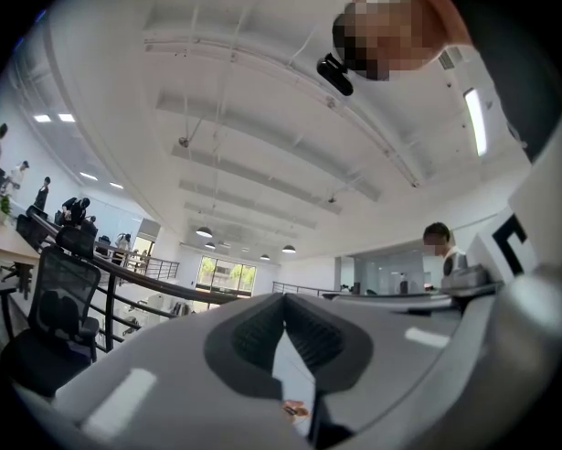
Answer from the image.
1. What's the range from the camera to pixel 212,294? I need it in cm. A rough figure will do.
90 cm
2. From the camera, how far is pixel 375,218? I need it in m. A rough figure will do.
3.89 m
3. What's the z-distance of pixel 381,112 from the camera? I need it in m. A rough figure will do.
1.42 m
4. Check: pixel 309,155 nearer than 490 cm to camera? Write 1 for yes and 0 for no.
1
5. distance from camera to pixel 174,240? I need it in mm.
5341 mm
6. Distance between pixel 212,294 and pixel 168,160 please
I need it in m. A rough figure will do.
4.07 m
